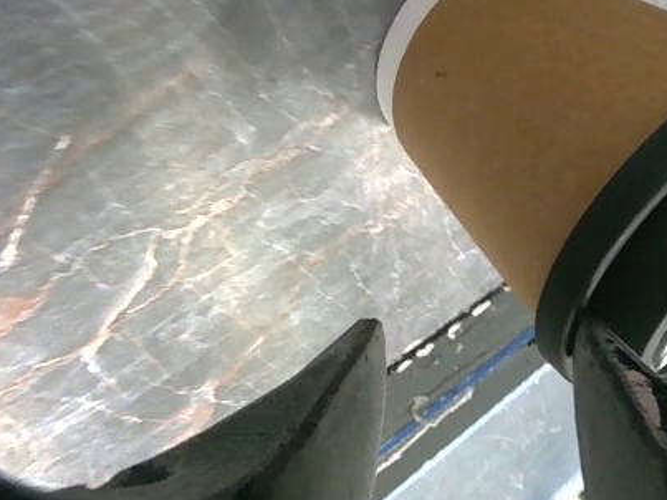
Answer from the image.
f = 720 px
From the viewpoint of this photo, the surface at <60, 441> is 8.4 inches away.
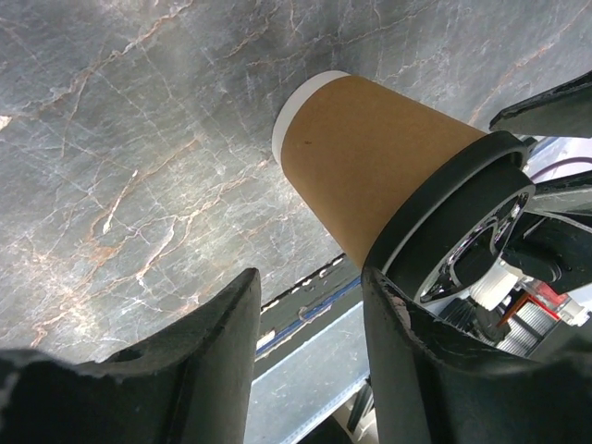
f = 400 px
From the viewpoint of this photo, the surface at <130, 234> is 7.4 inches away.
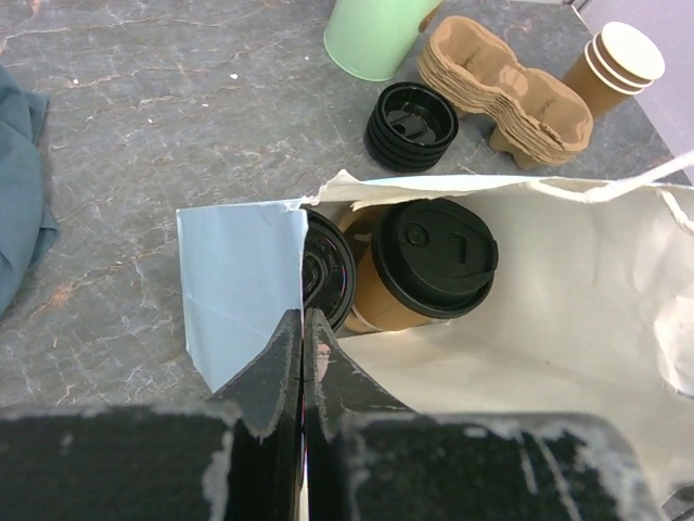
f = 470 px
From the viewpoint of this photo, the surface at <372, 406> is 3.0 inches away.
